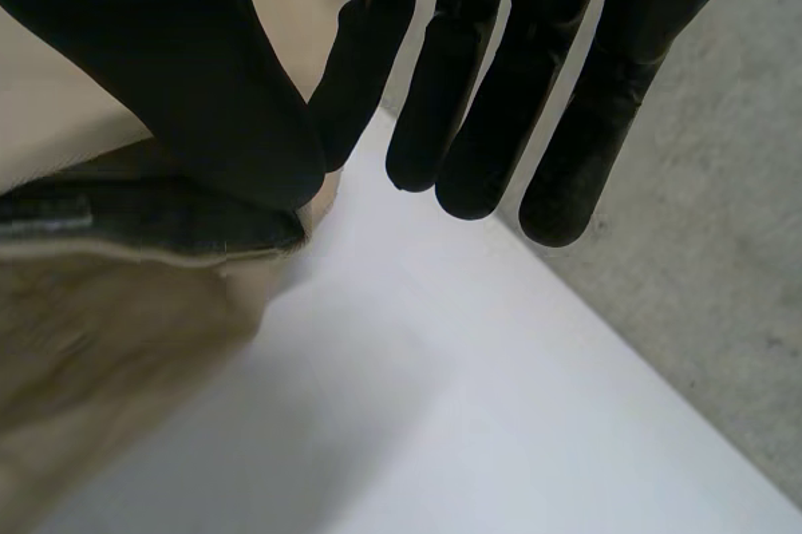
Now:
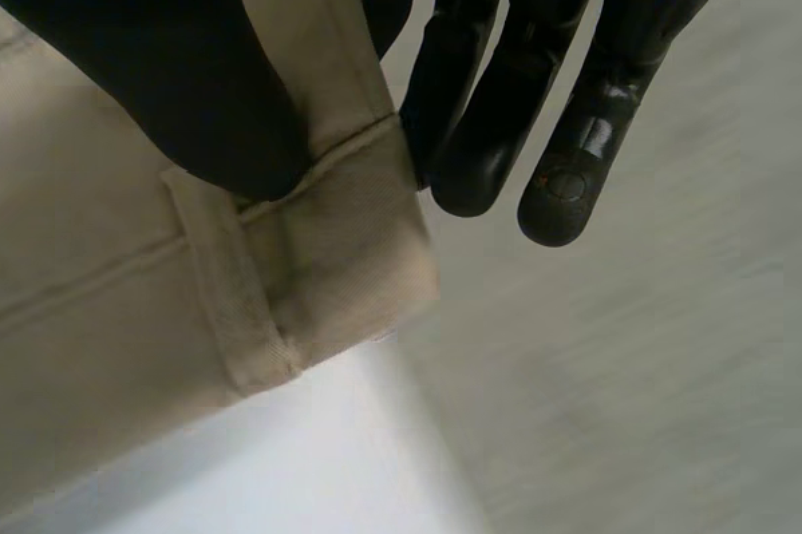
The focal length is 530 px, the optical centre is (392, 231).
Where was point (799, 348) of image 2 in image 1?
out of view
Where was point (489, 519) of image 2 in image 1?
[745, 417]
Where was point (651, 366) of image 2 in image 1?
out of view
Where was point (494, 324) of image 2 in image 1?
[690, 223]
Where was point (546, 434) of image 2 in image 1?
[782, 313]
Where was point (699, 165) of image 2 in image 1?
out of view
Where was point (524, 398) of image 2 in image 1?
[745, 285]
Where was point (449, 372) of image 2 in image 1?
[656, 285]
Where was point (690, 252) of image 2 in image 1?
out of view
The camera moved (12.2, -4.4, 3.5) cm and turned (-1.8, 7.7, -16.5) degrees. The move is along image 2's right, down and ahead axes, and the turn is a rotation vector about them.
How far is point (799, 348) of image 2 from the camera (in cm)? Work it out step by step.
In image 1: out of view, so can't triangulate
Depth by eye ≈ 44.5 cm
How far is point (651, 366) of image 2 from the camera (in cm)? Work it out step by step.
In image 1: out of view, so can't triangulate
Depth by eye ≈ 49.2 cm
